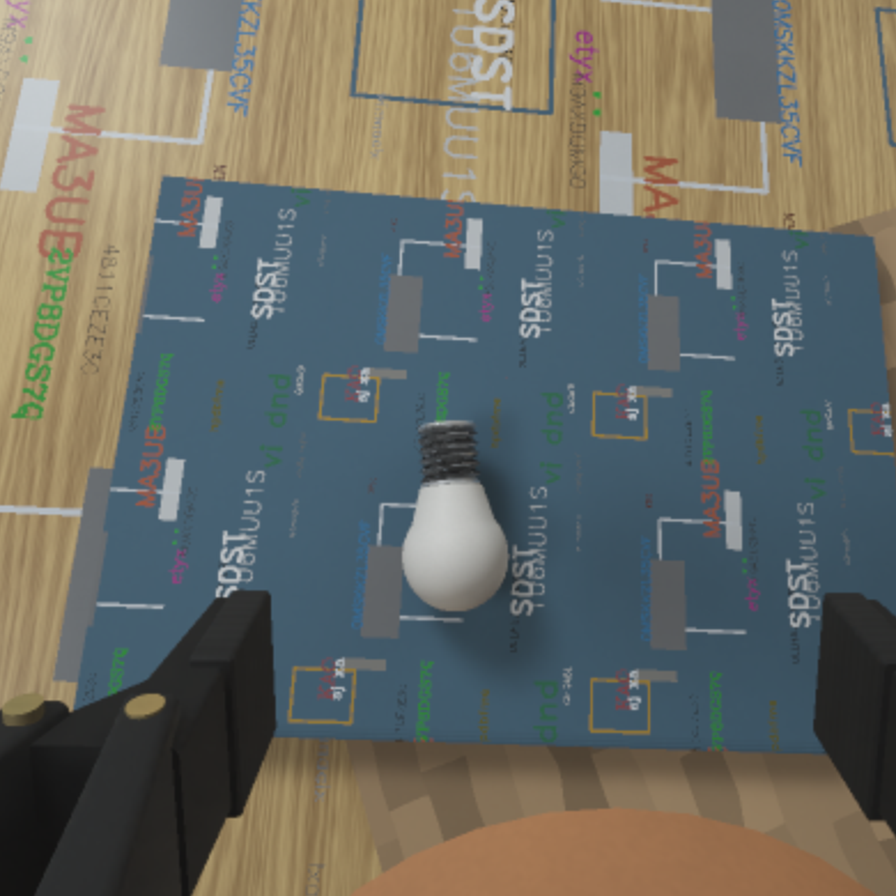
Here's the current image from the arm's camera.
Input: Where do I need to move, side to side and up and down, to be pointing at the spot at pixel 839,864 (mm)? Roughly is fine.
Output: The move is 90 mm to the right and 109 mm down.
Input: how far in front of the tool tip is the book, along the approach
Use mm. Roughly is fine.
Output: 110 mm forward.
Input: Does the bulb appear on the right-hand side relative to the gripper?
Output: No.
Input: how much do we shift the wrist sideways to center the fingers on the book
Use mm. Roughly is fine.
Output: 26 mm to the right, more or less.
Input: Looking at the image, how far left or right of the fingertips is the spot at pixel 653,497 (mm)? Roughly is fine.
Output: Close to 40 mm to the right.
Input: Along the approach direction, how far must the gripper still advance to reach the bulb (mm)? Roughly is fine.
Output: Approximately 74 mm.
